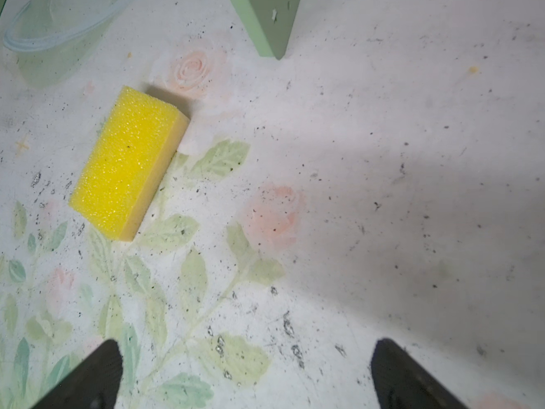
find the forward offset of the yellow sponge at (146, 126) from the fingertips along the approach axis
Answer:
0.174 m in the pointing direction.
which way to nudge the arm for the yellow sponge at (146, 126), left or right
Answer:
Left, that's it.
To get the yellow sponge at (146, 126) straight ahead of the gripper, up or down in its camera view?
Answer:
Shift up, then it points at the yellow sponge at (146, 126).
